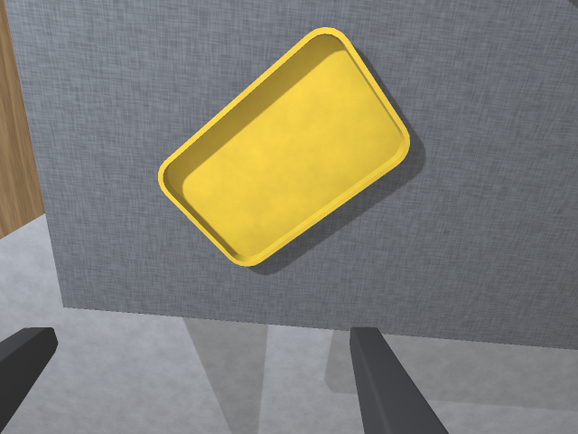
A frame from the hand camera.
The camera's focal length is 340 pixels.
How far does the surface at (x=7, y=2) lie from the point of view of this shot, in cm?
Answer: 33.3 cm
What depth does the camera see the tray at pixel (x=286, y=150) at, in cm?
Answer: 38.5 cm
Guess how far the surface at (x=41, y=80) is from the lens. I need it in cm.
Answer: 36.1 cm
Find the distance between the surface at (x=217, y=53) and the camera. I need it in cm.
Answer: 35.0 cm
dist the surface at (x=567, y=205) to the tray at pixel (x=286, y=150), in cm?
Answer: 34.4 cm
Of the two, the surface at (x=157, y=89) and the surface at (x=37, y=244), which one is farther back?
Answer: the surface at (x=37, y=244)
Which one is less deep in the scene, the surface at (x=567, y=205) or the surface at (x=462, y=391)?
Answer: the surface at (x=567, y=205)
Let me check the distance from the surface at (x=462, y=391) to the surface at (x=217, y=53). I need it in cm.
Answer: 170.9 cm
